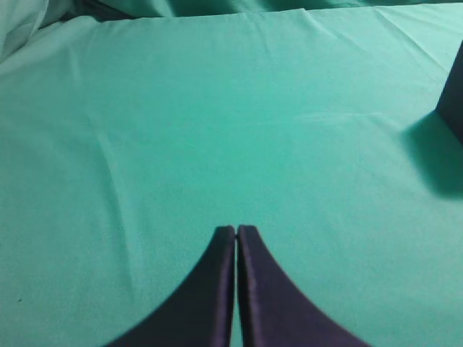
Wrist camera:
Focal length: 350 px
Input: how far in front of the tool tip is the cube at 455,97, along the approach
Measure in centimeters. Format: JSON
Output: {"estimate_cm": 24.8}
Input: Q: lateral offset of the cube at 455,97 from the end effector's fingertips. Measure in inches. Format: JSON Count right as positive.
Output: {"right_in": 8.4}
